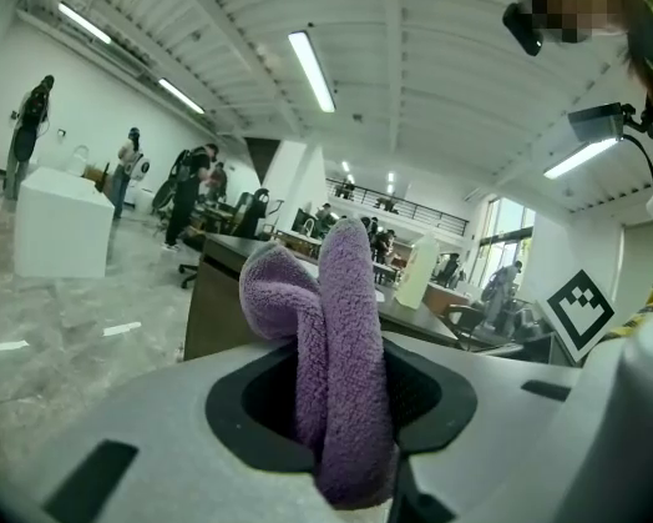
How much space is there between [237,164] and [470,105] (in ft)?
18.500

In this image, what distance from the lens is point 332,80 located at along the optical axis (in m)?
1.918

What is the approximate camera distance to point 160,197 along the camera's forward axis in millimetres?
2041

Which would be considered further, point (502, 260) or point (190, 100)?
point (502, 260)

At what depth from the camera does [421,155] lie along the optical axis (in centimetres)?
281.6

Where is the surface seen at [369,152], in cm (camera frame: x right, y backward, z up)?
(78.8, -307.8, 199.1)

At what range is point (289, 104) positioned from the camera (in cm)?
271.2

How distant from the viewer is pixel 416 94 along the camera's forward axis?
1.660 metres

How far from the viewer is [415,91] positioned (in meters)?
1.634

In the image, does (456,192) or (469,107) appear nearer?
(469,107)

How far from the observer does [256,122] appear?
3.709 meters

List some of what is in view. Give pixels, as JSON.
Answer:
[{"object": "folded cloth", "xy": [334, 343]}]

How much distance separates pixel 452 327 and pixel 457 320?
168 millimetres

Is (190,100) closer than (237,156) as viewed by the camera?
Yes

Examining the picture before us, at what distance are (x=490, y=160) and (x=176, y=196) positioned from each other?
188.11 inches

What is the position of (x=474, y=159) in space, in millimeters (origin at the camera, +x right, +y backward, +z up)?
(2459, -2346, 1647)

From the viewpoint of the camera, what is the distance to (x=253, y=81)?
224.9 cm

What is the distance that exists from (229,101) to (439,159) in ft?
14.500
